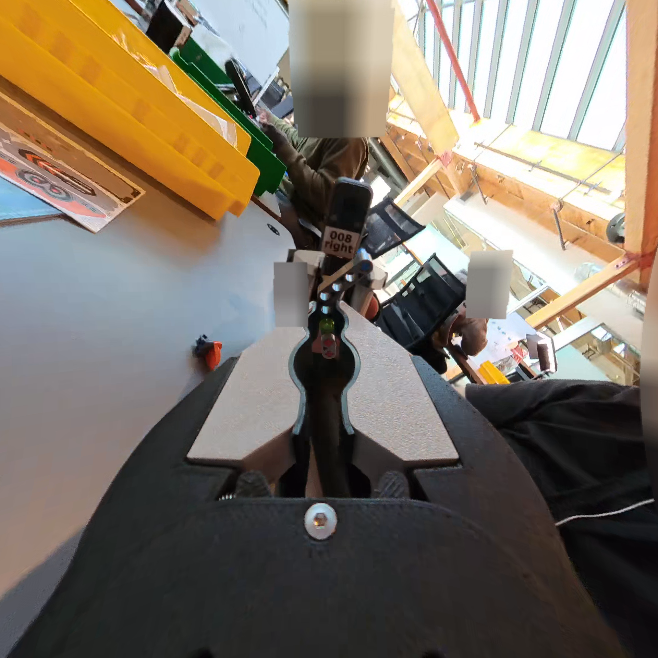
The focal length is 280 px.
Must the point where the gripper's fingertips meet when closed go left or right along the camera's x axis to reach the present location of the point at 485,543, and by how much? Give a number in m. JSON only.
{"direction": "right", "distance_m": 0.027}

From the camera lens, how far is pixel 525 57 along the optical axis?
468.3 cm

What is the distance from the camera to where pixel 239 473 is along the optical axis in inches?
2.47

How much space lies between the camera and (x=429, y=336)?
1.684m

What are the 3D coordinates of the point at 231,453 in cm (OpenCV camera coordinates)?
(-2.3, 3.0, 6.5)

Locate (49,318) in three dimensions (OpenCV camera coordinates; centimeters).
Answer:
(-16.9, -0.7, 16.7)

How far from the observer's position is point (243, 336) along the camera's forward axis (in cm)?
29.4

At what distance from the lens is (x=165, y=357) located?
8.17 inches

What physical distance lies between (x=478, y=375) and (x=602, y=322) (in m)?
3.750

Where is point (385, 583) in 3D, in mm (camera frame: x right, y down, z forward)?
(9, 40, 43)

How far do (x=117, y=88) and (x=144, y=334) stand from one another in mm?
291

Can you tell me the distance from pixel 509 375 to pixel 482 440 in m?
2.693

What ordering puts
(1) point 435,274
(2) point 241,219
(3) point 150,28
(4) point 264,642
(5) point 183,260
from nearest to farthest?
(4) point 264,642 < (5) point 183,260 < (2) point 241,219 < (3) point 150,28 < (1) point 435,274

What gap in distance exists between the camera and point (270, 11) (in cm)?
266.6

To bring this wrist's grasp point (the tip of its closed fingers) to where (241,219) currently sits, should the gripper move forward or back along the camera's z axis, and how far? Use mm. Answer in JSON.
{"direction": "forward", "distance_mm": 355}

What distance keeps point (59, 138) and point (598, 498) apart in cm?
65.3

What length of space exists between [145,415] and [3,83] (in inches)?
14.69

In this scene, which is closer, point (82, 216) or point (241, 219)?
point (82, 216)

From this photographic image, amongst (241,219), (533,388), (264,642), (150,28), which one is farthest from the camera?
(150,28)

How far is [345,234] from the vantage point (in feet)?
0.996

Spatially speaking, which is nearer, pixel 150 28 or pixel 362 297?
pixel 362 297

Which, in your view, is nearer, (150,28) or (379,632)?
(379,632)

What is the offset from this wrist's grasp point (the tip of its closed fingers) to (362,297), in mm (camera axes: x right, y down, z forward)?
(27, -10, 65)

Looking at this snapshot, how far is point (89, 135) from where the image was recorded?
32.4 cm

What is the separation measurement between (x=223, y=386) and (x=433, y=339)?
1.843 metres

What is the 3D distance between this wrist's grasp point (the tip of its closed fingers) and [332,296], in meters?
0.020

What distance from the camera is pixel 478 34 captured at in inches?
196.01
